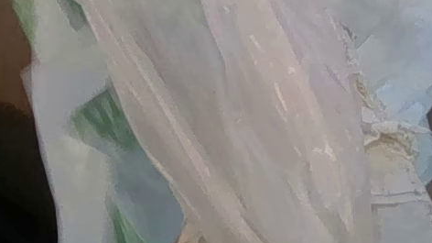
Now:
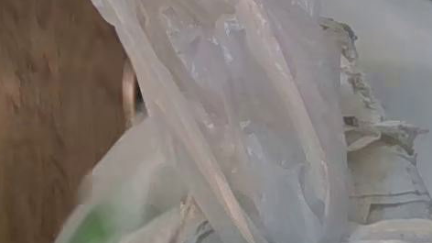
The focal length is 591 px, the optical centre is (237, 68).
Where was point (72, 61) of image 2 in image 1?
out of view
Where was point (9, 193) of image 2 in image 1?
out of view
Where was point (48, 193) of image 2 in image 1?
out of view
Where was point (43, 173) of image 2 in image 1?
out of view
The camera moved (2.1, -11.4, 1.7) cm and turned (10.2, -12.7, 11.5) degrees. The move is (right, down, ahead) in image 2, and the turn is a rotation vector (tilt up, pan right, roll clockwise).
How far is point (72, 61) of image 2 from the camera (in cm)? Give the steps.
Match in image 1: out of view, so can't triangulate
Depth by eye ≈ 68.2 cm
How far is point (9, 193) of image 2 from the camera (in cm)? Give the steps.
Match in image 1: out of view, so can't triangulate
Depth by eye ≈ 69.1 cm
